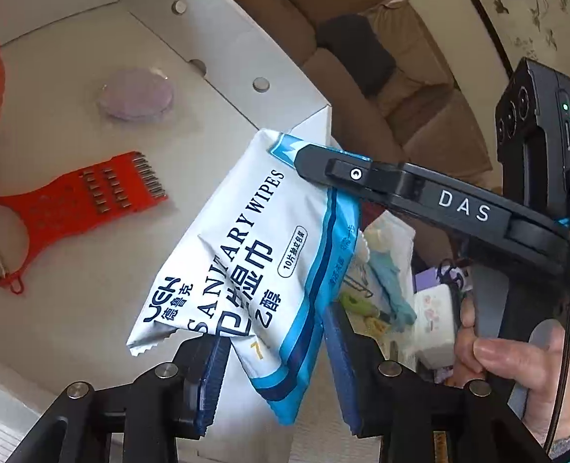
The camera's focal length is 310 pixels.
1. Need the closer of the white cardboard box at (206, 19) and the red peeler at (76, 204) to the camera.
the red peeler
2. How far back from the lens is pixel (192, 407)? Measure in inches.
roughly 2.7 in
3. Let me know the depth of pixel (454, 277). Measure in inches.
roughly 26.3 in
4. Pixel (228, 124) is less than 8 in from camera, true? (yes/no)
no
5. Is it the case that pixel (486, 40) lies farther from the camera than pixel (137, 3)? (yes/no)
yes
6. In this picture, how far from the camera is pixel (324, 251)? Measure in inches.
roughly 5.6 in
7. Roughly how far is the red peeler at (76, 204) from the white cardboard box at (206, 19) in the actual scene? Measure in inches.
roughly 10.3 in
